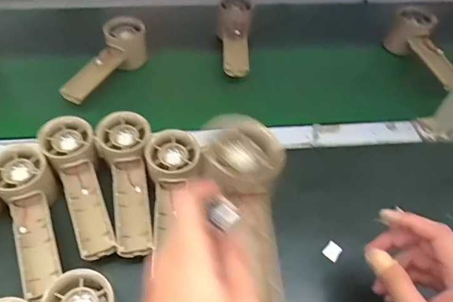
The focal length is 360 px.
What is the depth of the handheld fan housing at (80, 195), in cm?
36.7
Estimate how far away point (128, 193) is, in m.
0.351
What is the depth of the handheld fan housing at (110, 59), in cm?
50.0
